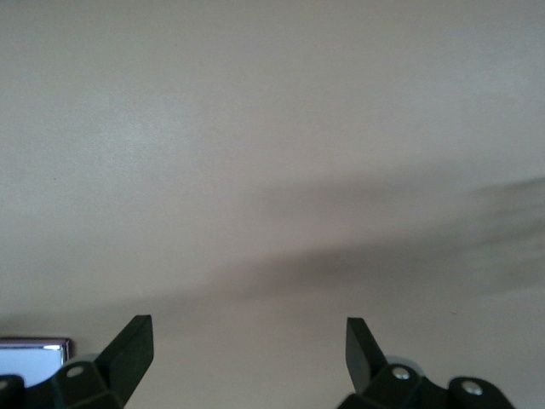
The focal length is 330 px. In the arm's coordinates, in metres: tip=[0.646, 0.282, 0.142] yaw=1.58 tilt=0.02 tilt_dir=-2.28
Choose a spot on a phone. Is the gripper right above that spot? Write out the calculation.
Phone: pixel (35, 358)
Spot straight below the gripper: (263, 254)
Offset right in the picture ≈ -0.216 m
Offset up in the picture ≈ -0.097 m
Picture right, in the arm's axes = (cos(yaw), sin(yaw)) = (cos(1.58), sin(1.58)) = (-0.009, 1.000)
Picture up, in the arm's axes = (-sin(yaw), cos(yaw)) = (-1.000, -0.009)
Move = offset right × picture right + offset up × picture up = -0.216 × (-0.009, 1.000) + (-0.097) × (-1.000, -0.009) = (0.099, -0.215) m
New position = tip + move = (0.646, 0.282) + (0.099, -0.215) = (0.745, 0.067) m
Length of the move = √(0.099² + (-0.215)²) = 0.237 m
Lined up (within 0.02 m)? 0.237 ≥ 0.02, so no
